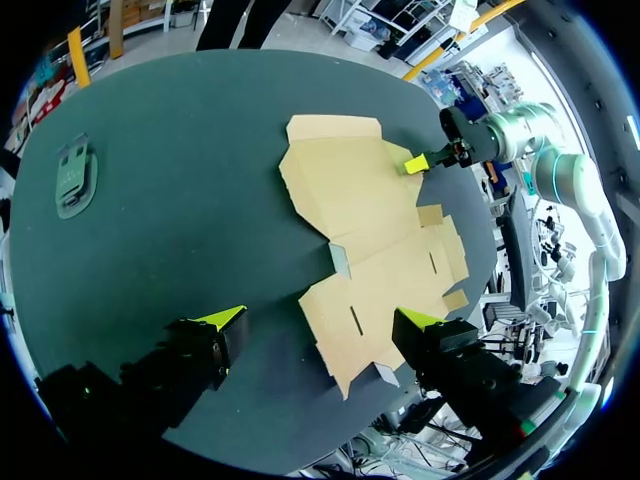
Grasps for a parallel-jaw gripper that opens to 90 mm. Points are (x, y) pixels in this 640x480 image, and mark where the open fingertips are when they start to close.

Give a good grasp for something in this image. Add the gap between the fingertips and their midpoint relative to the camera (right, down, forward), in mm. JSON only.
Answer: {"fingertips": [[420, 197], [434, 235]], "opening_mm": 71, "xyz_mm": [184, -31, 332]}

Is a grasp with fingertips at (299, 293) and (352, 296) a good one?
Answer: No

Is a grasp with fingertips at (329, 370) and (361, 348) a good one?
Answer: No

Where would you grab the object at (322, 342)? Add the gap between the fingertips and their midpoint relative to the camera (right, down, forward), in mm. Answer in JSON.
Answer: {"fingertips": [[293, 347], [348, 346]], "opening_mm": 68, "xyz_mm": [1, 125, 211]}

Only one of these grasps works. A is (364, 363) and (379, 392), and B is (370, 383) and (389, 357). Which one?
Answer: B

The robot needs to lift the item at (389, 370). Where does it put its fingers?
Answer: [[375, 356], [386, 385]]

